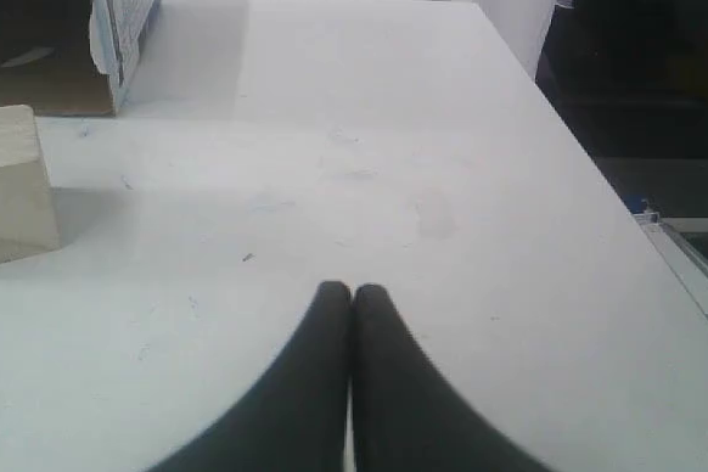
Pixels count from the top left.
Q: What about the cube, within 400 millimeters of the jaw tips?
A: Yes.
